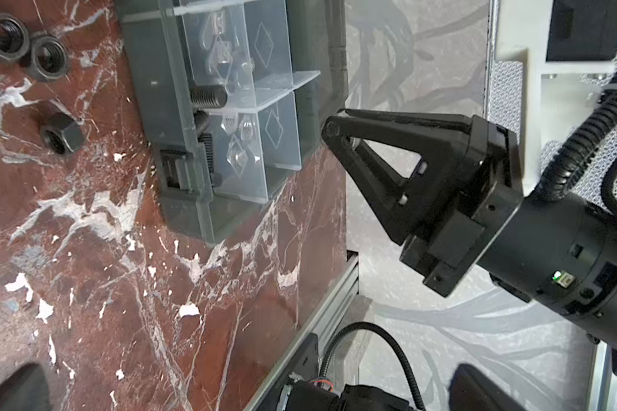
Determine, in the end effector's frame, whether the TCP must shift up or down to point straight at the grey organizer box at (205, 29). up
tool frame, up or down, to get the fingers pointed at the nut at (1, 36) up
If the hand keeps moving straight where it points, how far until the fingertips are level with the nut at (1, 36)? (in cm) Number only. 13.9
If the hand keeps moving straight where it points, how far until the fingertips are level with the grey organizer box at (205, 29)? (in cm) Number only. 23.8
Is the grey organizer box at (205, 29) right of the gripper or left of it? left
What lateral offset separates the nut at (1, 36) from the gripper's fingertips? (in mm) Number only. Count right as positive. -123
